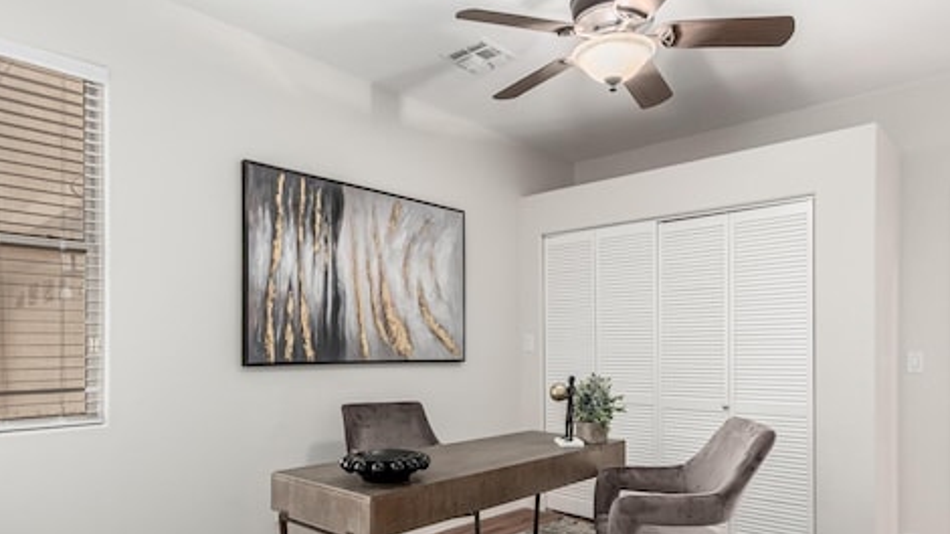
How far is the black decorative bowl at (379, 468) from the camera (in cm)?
207.8
